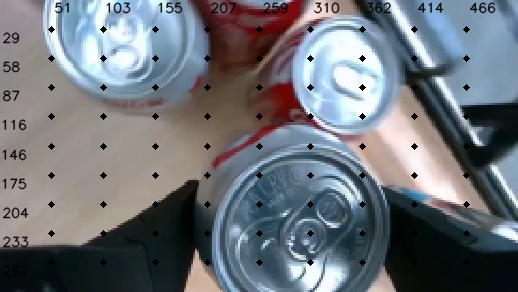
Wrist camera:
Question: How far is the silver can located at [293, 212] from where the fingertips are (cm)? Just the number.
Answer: 3.1

